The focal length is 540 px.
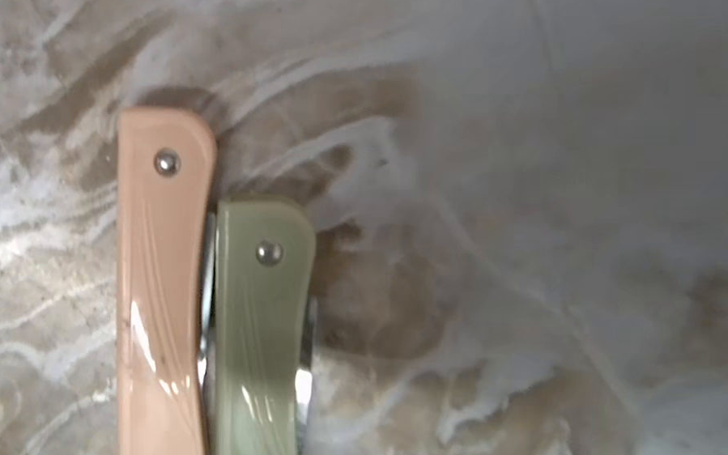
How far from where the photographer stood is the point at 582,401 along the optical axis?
0.147 meters

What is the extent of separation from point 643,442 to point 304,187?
0.307ft

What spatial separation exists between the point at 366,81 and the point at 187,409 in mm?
81

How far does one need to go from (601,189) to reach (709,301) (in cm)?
3.2

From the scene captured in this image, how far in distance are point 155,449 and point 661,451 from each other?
0.377ft

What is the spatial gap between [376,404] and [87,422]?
74 mm

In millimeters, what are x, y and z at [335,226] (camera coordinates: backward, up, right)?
(-129, 0, -8)

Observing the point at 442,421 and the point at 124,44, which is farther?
the point at 442,421

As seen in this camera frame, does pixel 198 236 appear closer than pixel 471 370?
Yes

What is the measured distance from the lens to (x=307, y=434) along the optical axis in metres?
0.141

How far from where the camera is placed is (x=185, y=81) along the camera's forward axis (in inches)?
4.53

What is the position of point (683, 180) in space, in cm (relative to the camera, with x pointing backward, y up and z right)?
(-13.7, 1.0, 6.1)

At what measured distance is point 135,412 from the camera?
0.405 feet

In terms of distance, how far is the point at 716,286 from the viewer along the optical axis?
0.472ft

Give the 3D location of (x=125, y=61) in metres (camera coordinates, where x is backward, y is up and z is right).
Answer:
(-0.111, 0.035, -0.053)

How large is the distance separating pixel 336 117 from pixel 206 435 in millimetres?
76

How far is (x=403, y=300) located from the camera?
0.446ft

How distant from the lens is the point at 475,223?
0.133 m

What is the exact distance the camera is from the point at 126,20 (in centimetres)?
10.9

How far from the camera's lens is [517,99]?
0.127 m

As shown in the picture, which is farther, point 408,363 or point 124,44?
point 408,363
